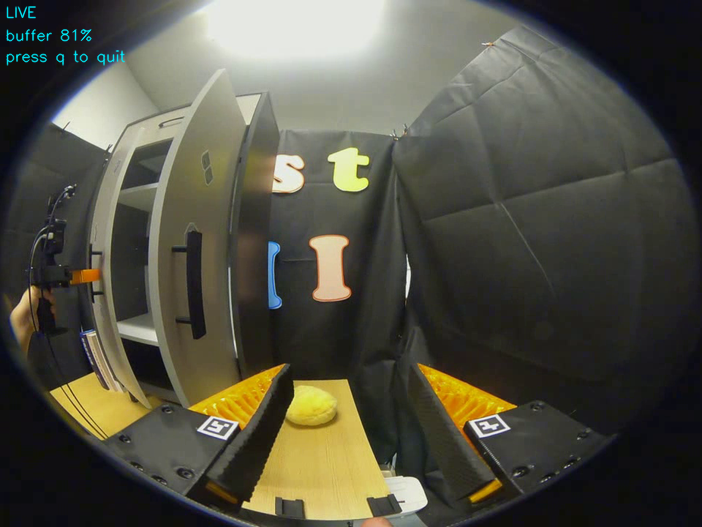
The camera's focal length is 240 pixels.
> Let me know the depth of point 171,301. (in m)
0.080
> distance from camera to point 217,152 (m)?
0.120
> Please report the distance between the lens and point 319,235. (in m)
0.373
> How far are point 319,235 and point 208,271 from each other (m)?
0.255
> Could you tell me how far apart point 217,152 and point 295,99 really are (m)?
0.439
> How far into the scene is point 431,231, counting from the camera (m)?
0.284
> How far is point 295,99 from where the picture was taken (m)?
0.397
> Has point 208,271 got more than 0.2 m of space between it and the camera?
no
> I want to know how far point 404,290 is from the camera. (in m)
0.379
